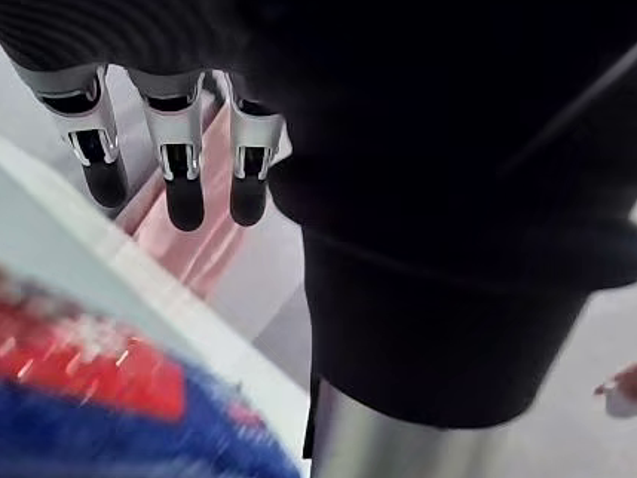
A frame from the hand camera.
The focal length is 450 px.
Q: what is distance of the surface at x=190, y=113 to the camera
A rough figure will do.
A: Close to 13 centimeters.
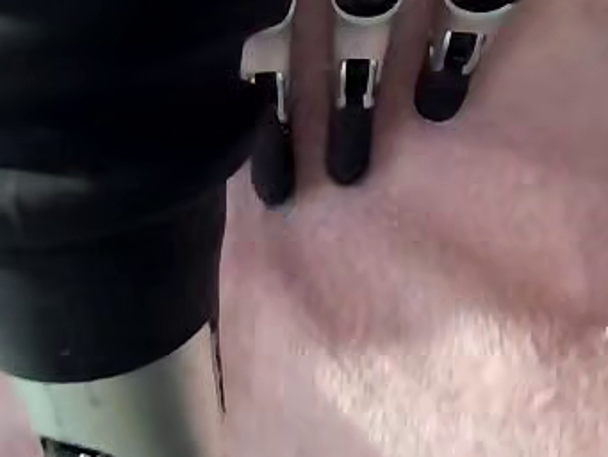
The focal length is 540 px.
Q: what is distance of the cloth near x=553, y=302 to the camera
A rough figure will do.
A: Close to 17 centimeters.
